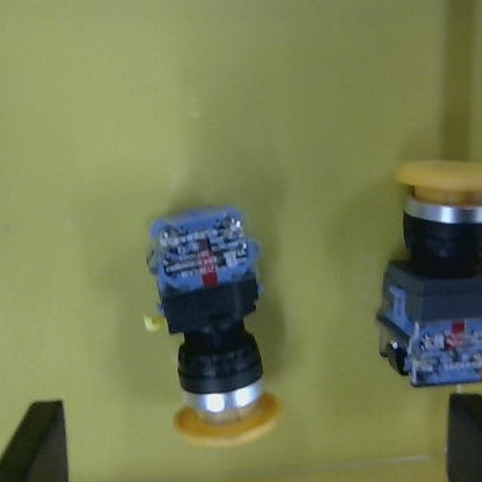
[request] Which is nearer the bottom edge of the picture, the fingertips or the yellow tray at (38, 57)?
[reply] the fingertips
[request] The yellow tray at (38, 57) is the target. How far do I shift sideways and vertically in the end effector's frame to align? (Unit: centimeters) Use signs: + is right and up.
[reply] (-6.9, 9.5)
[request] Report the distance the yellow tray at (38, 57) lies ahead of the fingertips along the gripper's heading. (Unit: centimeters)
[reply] 6.4
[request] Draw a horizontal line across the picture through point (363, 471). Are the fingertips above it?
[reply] yes
